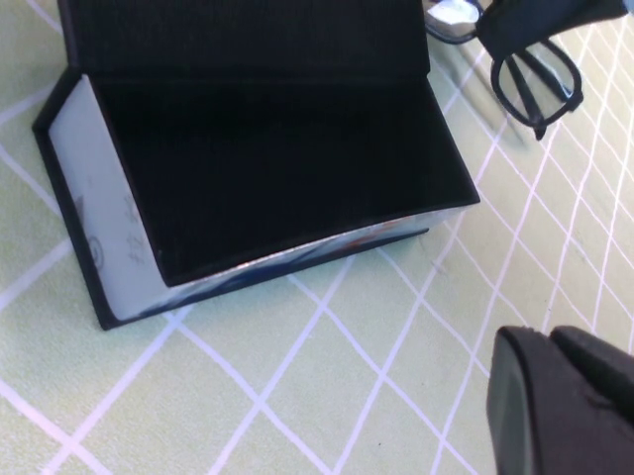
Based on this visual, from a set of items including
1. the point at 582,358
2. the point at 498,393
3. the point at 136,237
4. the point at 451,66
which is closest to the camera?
the point at 582,358

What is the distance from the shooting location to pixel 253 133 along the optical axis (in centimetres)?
19.5

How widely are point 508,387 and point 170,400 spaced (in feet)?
0.354

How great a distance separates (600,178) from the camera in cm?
44.3

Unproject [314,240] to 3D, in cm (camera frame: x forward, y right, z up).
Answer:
(19.4, 0.0, 0.1)

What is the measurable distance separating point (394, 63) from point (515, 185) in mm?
151

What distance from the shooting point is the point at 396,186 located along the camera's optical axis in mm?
229

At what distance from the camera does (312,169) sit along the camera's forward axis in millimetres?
205

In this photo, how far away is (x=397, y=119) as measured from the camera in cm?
24.5

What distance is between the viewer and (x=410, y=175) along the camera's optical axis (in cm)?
23.8

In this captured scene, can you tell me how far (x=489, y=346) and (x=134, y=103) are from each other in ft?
0.652

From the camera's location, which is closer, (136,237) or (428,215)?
(136,237)

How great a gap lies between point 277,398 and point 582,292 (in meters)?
0.239

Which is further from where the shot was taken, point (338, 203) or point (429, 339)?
point (429, 339)

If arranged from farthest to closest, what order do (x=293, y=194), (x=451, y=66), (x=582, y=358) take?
(x=451, y=66), (x=293, y=194), (x=582, y=358)

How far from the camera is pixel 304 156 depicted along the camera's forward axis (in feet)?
0.673

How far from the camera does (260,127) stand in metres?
0.197

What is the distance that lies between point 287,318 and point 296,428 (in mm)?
38

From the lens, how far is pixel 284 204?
191 mm

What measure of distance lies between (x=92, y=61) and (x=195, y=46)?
0.033 metres

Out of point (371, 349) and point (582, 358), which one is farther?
point (371, 349)

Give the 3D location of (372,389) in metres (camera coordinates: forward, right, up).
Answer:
(0.230, 0.023, -0.055)

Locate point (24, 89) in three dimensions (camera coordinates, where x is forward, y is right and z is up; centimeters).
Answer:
(18.5, -8.8, 4.8)
